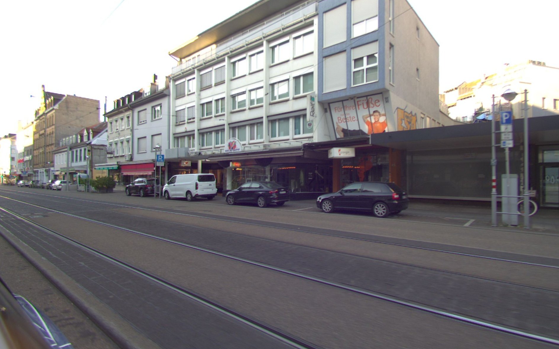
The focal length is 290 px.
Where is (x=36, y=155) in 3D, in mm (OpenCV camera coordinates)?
(-60962, -4743, 73141)

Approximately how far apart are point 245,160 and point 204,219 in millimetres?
13034

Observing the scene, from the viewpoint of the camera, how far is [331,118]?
19.5 meters

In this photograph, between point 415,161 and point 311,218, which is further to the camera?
point 415,161

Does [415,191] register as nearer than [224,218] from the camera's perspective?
No

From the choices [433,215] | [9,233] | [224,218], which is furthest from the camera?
[433,215]

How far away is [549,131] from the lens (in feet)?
36.5

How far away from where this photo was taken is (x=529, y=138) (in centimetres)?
939

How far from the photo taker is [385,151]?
18.2 m

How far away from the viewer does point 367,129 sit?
18.3m

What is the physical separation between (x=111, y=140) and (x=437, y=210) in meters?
41.7

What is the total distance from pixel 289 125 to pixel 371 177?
840cm

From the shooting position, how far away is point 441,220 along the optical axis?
11.0m

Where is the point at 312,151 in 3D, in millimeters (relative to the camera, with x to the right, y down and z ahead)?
(2095, -1413, 18733)

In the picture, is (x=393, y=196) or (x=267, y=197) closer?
(x=393, y=196)

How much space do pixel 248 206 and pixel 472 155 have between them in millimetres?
12487

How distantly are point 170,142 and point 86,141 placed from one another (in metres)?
30.7

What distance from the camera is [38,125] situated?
72.1m

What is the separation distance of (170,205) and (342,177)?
38.0 feet

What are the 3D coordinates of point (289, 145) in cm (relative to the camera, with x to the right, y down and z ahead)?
(71, -202, 2083)

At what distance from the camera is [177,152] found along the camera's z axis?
28.9 m

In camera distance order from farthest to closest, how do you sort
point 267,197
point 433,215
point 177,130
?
point 177,130, point 267,197, point 433,215

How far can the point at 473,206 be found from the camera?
51.7 feet
